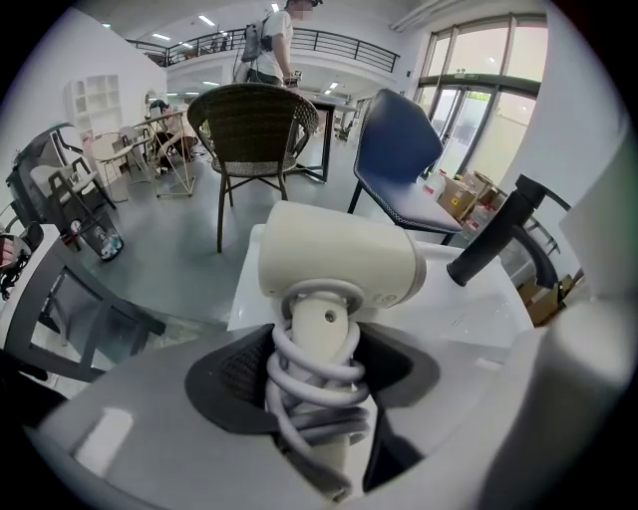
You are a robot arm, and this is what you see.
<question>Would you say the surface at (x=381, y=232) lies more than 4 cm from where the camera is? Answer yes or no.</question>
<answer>Yes</answer>
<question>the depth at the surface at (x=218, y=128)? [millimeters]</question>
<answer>353 mm</answer>
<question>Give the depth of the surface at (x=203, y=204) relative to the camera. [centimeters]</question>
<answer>95.6 cm</answer>
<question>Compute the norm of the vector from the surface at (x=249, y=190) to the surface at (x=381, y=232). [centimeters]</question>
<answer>130.8 cm</answer>
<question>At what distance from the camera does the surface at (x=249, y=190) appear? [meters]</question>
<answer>1.157 m</answer>
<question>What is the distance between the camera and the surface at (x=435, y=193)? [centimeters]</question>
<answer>155.4 cm</answer>
